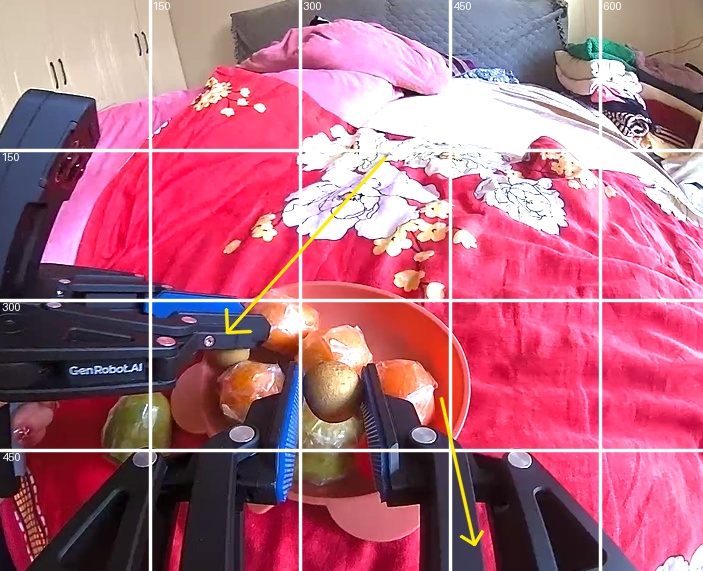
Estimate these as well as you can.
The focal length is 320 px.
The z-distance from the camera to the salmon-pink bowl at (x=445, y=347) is 0.17 m.
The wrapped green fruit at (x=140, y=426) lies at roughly 0.13 m from the camera.
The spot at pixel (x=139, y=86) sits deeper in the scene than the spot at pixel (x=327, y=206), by 1.39 m.
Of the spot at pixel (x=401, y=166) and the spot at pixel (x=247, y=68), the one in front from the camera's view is the spot at pixel (x=401, y=166).
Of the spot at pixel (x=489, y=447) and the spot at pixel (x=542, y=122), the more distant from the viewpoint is the spot at pixel (x=542, y=122).
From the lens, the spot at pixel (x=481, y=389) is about 0.16 m away.
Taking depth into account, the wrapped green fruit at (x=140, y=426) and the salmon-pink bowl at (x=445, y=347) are 0.17 m apart.
